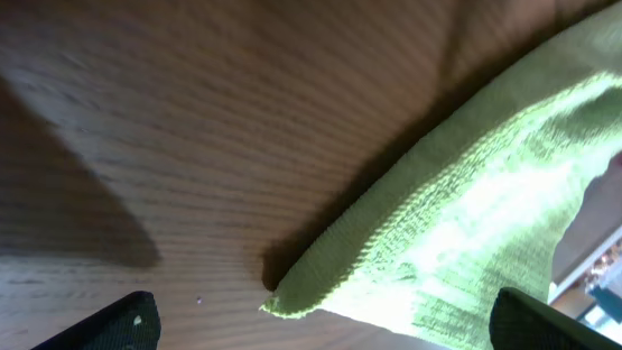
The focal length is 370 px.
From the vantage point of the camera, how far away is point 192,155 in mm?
89

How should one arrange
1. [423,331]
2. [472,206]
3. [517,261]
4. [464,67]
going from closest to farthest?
1. [464,67]
2. [472,206]
3. [423,331]
4. [517,261]

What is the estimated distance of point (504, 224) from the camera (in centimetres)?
25.3

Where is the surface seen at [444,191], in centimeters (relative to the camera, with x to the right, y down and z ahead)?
(4.9, 0.6, 13.4)

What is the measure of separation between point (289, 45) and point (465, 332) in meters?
0.262

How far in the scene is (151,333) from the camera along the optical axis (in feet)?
0.312

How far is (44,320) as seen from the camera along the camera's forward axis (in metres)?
0.096

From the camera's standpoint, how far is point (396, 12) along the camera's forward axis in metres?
0.095

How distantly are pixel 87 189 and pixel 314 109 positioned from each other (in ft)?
0.190

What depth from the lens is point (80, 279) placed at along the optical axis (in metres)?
0.094

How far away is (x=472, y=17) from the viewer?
112 millimetres

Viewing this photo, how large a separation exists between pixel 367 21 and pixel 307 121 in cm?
3.0

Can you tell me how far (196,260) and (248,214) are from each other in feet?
0.071

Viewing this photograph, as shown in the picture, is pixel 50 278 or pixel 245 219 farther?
pixel 245 219

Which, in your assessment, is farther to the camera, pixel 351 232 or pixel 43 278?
pixel 351 232

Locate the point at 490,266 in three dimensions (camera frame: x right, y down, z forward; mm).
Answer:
(135, 69, 269)

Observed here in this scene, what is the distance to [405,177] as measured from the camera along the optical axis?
130 mm

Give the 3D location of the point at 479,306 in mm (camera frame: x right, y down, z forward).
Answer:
(128, 100, 272)

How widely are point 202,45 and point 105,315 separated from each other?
61 millimetres

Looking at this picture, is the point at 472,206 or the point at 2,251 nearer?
the point at 2,251

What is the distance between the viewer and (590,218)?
0.534 metres

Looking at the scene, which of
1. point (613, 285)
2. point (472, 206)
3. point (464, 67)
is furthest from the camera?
point (613, 285)

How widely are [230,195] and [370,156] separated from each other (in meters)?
0.052
